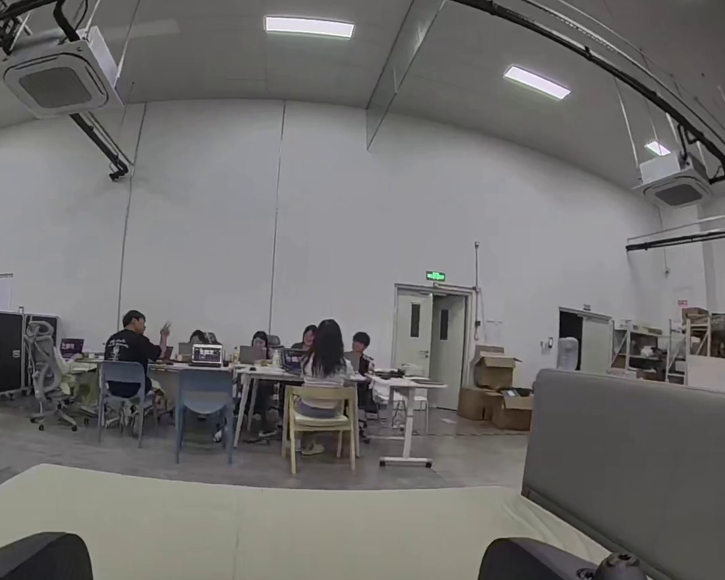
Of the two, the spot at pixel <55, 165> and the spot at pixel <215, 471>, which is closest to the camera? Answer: the spot at pixel <215, 471>
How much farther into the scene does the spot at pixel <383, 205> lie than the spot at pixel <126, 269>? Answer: 1.18 meters
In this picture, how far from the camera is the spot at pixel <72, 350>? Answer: 3.26 meters
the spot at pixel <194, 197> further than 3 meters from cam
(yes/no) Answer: yes
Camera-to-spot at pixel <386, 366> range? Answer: 6.12 meters
